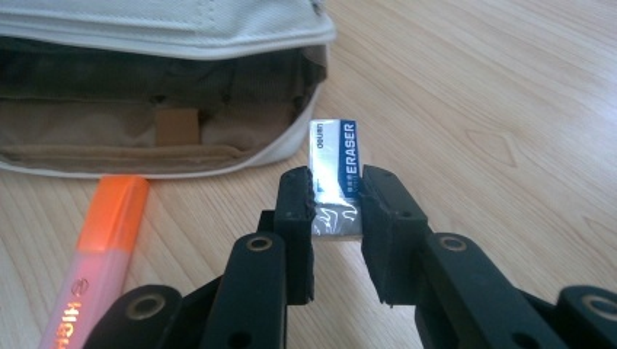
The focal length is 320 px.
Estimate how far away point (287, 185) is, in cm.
8.8
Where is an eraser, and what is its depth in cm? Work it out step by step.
Pixel: (335, 178)
Edge pixels: (332, 119), (335, 238)
Apparent size = √((335 - 332)² + (238 - 119)²) = 119 px
Real size ≈ 3.5 cm
Distance from the camera = focal length · real size / apparent size = 320 · 3.5 / 119 = 9.4 cm
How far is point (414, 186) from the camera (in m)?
0.163
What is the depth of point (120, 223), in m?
0.150
